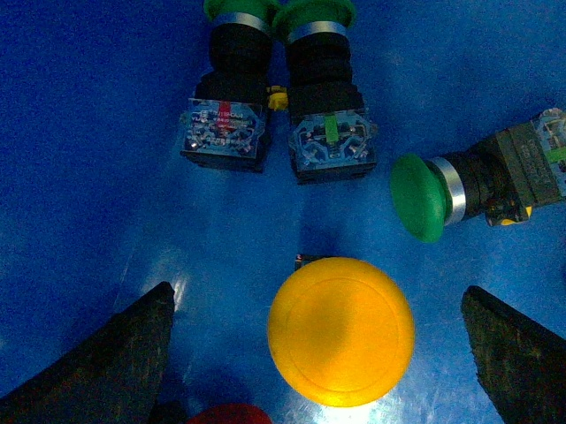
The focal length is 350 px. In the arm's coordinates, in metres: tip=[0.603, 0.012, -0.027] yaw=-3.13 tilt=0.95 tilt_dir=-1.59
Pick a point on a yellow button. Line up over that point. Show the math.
Yellow button: at (341, 330)
Where the gripper would land: (312, 289)
Gap right in the image ~ 0.006 m
Gap up in the image ~ -0.013 m
Image right, in the arm's axes = (cos(yaw), sin(yaw)) = (cos(-3.13), sin(-3.13)) = (-1.000, -0.012)
Image up, in the arm's axes = (-sin(yaw), cos(yaw)) = (0.012, -1.000)
Move = gap right * image right + gap up * image up = 0.006 * (-1.000, -0.012) + (-0.013) * (0.012, -1.000) = (-0.006, 0.013) m
New position = tip + move = (0.603, 0.012) + (-0.006, 0.013) = (0.597, 0.025) m
Distance to move = sqrt((-0.006)**2 + 0.013**2) = 0.014 m
Lined up before moving (within 0.02 m)? 0.014 < 0.02, so yes
